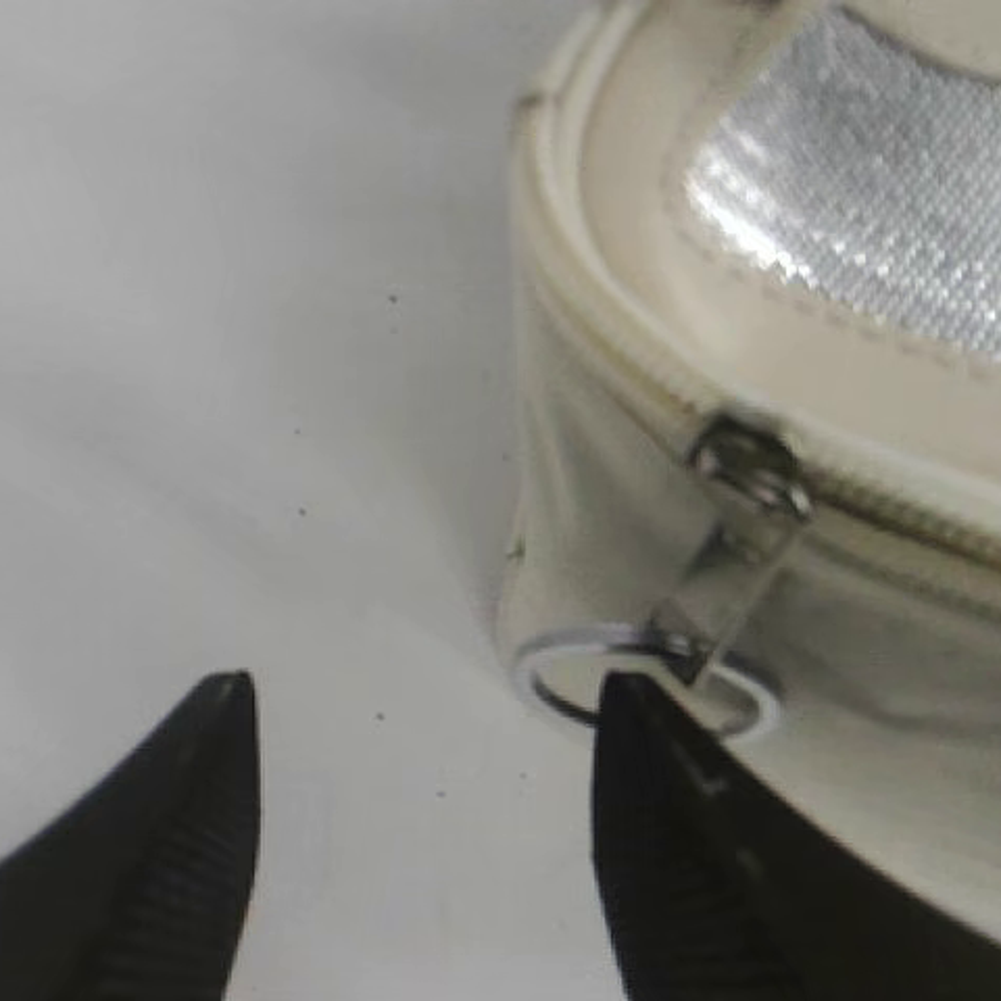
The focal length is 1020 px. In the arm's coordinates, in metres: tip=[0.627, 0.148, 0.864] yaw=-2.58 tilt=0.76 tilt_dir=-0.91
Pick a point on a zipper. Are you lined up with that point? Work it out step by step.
Zipper: at (751, 461)
Going straight down, the gripper lands at: (461, 826)
Offset right in the image ~ 0.035 m
Offset up in the image ~ 0.027 m
Image right, in the arm's axes = (cos(yaw), sin(yaw)) = (cos(-2.58), sin(-2.58)) = (-0.846, -0.533)
Image up, in the arm's axes = (-sin(yaw), cos(yaw)) = (0.533, -0.846)
Move = offset right * image right + offset up * image up = 0.035 * (-0.846, -0.533) + 0.027 * (0.533, -0.846) = (-0.015, -0.041) m
Target = tip + move = (0.627, 0.148) + (-0.015, -0.041) = (0.612, 0.107) m
Length of the move = sqrt((-0.015)**2 + (-0.041)**2) = 0.044 m
Lined up (within 0.02 m)? 0.044 >= 0.02, so no
